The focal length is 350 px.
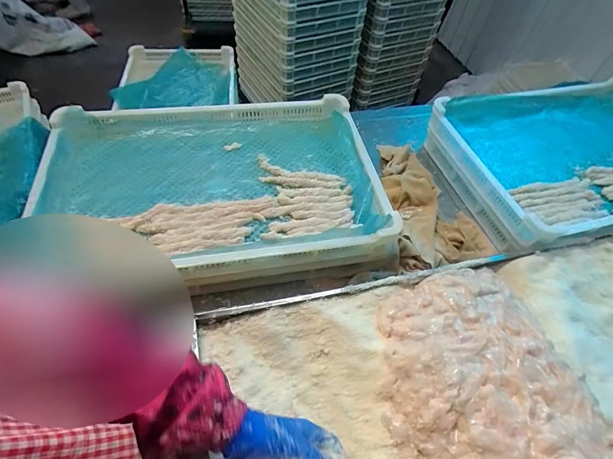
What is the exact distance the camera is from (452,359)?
1.480 feet

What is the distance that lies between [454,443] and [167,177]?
623 millimetres

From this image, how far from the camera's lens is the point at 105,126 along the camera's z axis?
73.0cm

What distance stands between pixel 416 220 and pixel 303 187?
23.9 cm

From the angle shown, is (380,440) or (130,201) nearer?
(380,440)

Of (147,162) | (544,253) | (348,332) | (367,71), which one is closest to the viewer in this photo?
(348,332)

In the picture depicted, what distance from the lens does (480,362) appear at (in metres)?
0.45

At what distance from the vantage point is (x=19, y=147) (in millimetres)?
1006

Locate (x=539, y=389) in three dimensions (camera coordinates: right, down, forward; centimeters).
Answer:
(28.9, 19.8, 43.4)

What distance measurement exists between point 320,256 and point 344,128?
0.32 m

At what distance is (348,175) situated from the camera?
713 millimetres

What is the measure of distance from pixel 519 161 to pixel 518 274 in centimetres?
30.0

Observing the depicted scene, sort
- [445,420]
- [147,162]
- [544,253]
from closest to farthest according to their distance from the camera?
1. [445,420]
2. [544,253]
3. [147,162]

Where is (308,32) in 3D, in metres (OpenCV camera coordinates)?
(0.008, -0.785, 1.396)

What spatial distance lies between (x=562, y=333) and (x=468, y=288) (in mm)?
143

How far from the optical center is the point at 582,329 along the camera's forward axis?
1.762 feet

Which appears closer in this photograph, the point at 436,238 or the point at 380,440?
the point at 380,440

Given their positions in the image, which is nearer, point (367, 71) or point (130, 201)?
point (130, 201)

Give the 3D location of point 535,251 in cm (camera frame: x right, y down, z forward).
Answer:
(40.2, 3.8, 61.5)

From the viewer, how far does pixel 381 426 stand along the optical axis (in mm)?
444

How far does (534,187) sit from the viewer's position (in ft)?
2.30

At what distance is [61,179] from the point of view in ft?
2.10

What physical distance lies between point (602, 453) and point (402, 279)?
11.79 inches
